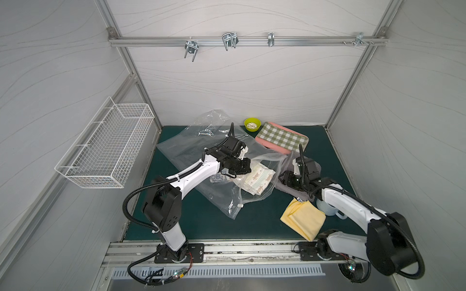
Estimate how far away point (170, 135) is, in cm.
118.0
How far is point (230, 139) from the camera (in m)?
0.69
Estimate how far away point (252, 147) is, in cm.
108.2
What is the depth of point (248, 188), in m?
0.92
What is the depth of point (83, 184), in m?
0.58
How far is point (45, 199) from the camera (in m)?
0.50
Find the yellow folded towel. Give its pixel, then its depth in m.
(305, 217), 0.840 m
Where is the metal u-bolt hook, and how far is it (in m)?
(229, 39), 0.788 m
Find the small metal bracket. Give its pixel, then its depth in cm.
(270, 40), 79.5 cm
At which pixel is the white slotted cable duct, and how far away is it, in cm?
(192, 270), 71.7 cm
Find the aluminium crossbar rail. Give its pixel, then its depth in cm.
(114, 41), 78.4 cm
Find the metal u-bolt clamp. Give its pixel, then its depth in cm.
(191, 46), 80.2 cm
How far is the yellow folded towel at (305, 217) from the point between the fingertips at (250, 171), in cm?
33.6
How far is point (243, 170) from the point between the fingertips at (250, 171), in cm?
10.6
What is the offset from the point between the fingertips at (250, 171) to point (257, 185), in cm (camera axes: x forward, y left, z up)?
6.4, -4.0, -8.0
